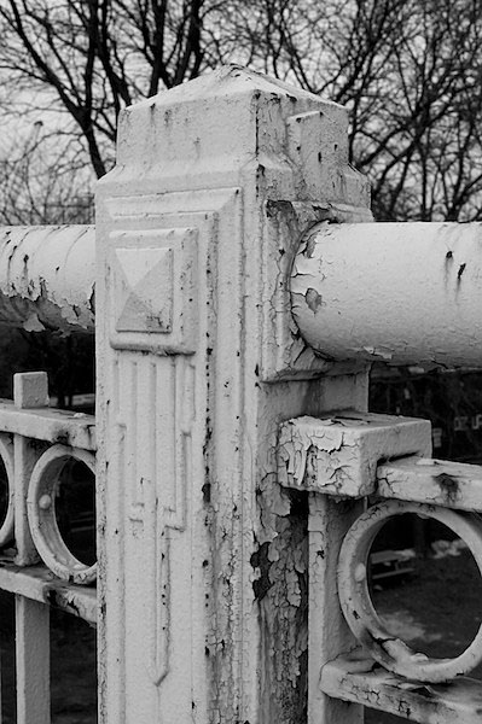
the circular ring ornament at (48, 518) or the rectangular block bracket at (346, 450) in front	rectangular block bracket
depth of the square decorative panel at (154, 290) (metres)	1.23
line length pixel (157, 549) to the circular ring ornament at (48, 518) (metres)	0.26
depth of pixel (226, 188) (metres)	1.19
camera range to pixel (157, 549) (metres)	1.26
pixel (132, 203) depth (from camera) (metres)	1.27
